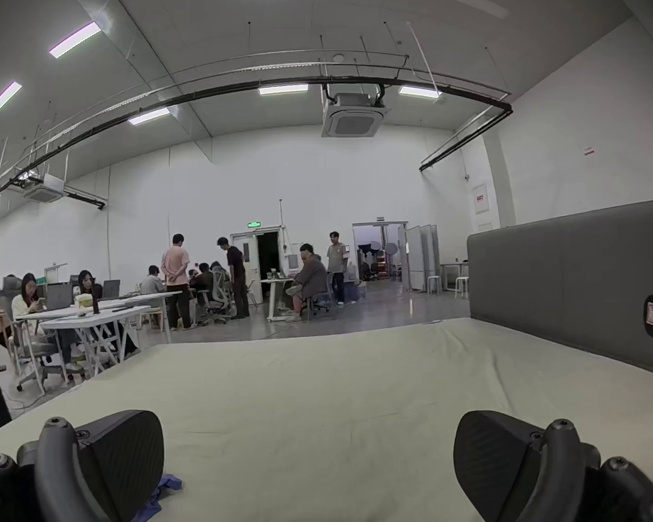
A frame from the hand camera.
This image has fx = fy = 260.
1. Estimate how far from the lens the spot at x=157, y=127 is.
Roughly 5688 millimetres from the viewpoint.
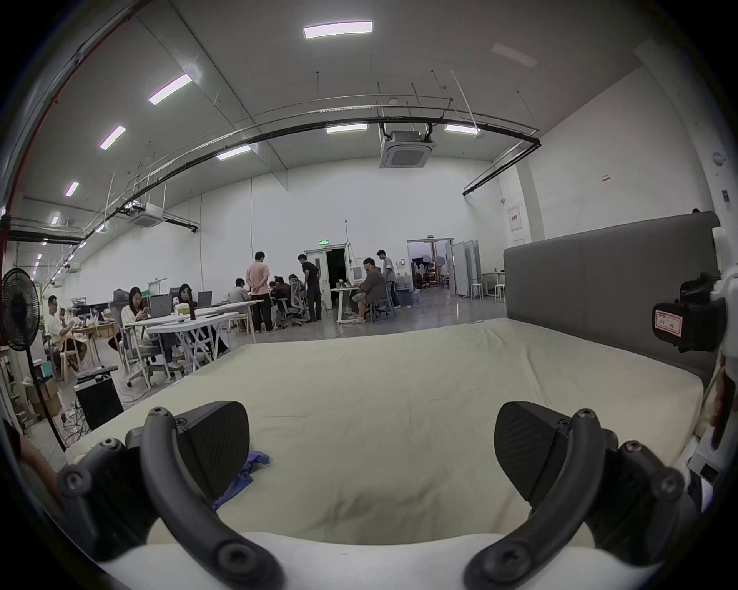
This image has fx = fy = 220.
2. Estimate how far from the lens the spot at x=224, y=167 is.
Roughly 5509 millimetres from the viewpoint.
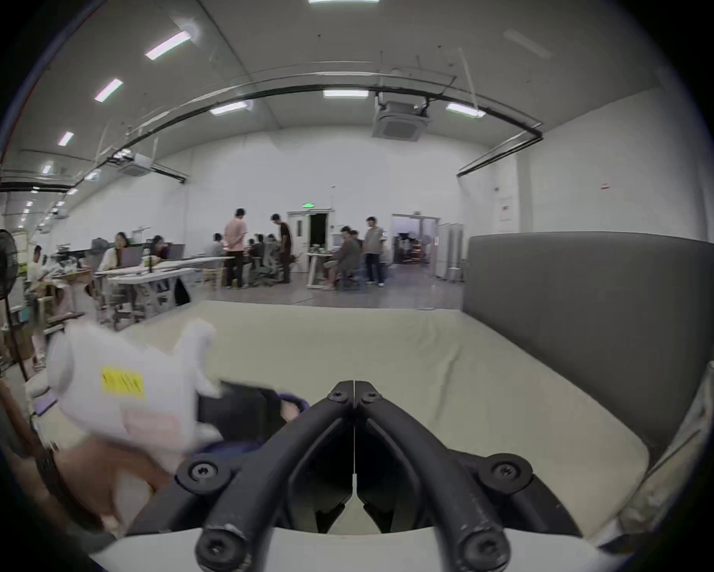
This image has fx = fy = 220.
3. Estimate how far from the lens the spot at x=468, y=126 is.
Roughly 5520 millimetres from the viewpoint.
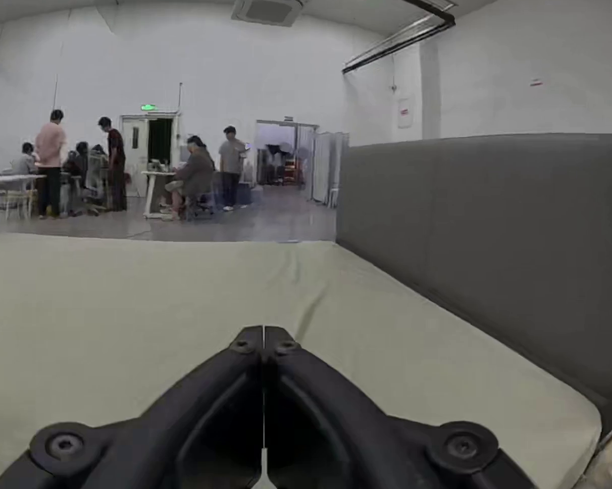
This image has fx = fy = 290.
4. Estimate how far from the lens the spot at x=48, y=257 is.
Roughly 858 millimetres from the viewpoint.
